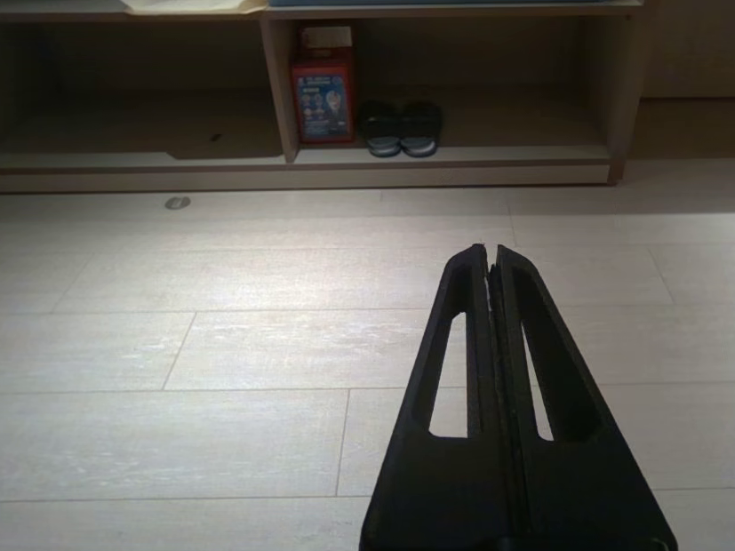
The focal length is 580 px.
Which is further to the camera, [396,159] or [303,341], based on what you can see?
[396,159]

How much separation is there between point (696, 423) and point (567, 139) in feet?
2.76

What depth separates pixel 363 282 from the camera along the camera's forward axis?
3.895 feet

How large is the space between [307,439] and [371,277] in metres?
0.40

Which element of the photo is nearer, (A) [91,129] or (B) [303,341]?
(B) [303,341]

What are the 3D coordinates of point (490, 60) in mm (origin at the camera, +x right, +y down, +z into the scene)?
(372, -648, 1722)

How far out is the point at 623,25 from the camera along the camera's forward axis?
125.5 cm

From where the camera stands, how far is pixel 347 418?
931mm

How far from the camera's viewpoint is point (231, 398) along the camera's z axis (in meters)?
0.99

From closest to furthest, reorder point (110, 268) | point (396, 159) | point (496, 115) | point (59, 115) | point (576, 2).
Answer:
point (576, 2)
point (110, 268)
point (396, 159)
point (496, 115)
point (59, 115)

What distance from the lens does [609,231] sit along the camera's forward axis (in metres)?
1.25

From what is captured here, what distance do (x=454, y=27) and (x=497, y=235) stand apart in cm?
76.1

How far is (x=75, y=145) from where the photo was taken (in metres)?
1.61

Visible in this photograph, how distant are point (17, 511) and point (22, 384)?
10.28 inches

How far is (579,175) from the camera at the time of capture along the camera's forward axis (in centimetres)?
139.5

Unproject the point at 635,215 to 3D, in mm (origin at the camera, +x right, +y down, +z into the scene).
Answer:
(626, -142, 1291)

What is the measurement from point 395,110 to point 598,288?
76.9cm

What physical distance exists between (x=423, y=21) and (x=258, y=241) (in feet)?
2.65

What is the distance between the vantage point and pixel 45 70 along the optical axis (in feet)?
5.98

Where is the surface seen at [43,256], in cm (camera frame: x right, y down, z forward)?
(-69.9, -4.1, 135.2)

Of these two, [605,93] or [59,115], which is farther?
[59,115]

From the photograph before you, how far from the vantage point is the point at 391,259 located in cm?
123.7

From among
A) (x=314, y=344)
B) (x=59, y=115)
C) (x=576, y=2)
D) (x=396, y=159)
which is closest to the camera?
(x=314, y=344)
